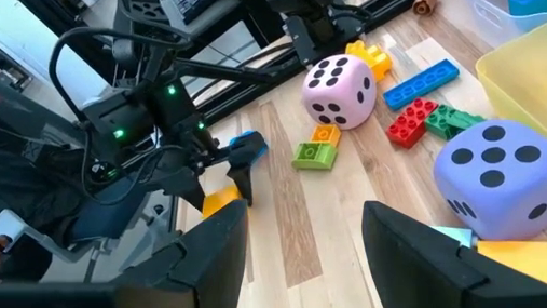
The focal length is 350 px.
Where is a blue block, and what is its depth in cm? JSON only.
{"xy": [441, 72], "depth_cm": 46.6}
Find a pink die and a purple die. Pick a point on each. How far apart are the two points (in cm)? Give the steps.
Pink die: at (339, 94), depth ≈ 46.1 cm
Purple die: at (504, 175), depth ≈ 27.2 cm
Offset in the image plane ≈ 13.4 cm
Depth offset = 46.1 - 27.2 = 18.9 cm
Total distance = √(offset in the image plane² + depth offset²) = √(13.4² + 18.9²) = 23.2 cm
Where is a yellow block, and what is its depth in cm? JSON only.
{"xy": [214, 199], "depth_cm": 51.5}
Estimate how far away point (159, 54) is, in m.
0.405
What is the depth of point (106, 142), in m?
0.404
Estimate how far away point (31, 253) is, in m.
1.309
